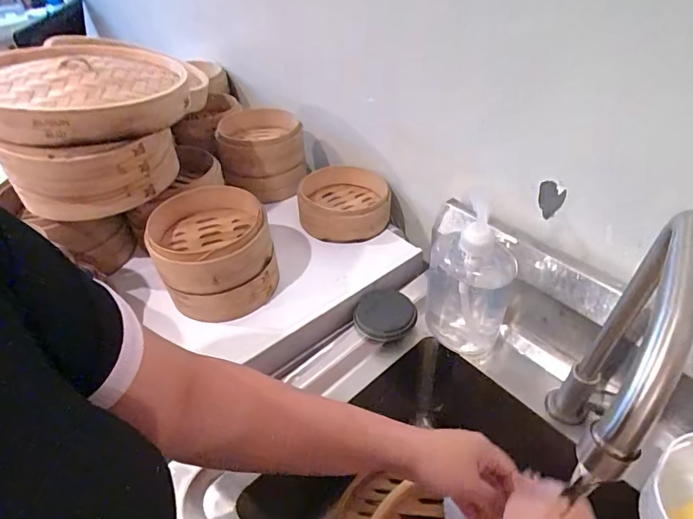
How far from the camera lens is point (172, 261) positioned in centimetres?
47.8

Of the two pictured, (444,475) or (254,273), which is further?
(254,273)

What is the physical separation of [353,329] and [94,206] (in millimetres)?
356

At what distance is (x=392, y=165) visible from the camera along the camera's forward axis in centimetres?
77.6

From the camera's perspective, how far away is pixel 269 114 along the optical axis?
0.772m

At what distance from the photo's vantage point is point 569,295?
468 millimetres

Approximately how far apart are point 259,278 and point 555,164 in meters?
0.362

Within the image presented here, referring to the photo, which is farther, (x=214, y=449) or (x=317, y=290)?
(x=317, y=290)

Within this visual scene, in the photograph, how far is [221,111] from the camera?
32.97 inches

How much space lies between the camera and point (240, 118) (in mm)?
815

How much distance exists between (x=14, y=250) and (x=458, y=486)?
1.170 feet

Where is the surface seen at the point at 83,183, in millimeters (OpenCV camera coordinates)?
(-301, -87, 487)

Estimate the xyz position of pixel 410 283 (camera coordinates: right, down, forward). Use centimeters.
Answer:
(9.0, 3.3, 59.8)

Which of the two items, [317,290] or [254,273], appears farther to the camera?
[317,290]

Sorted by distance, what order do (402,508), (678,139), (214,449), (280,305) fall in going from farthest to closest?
(280,305) > (402,508) > (678,139) > (214,449)

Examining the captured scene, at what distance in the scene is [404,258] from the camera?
621 mm

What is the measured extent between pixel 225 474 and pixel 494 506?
270 mm

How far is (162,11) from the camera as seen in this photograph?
108.7cm

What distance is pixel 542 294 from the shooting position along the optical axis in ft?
1.604

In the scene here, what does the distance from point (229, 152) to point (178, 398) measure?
0.479 m

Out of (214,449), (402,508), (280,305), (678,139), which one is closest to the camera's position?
(214,449)

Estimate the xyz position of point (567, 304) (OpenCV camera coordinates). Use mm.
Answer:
(244, 50, 470)

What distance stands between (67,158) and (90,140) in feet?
0.110
